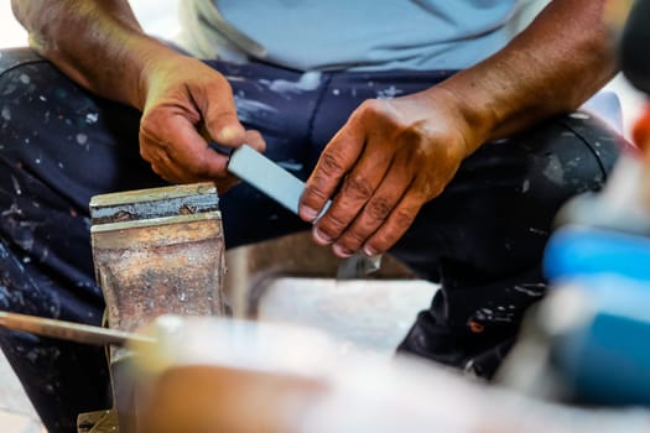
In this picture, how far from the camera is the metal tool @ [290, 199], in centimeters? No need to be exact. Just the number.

107

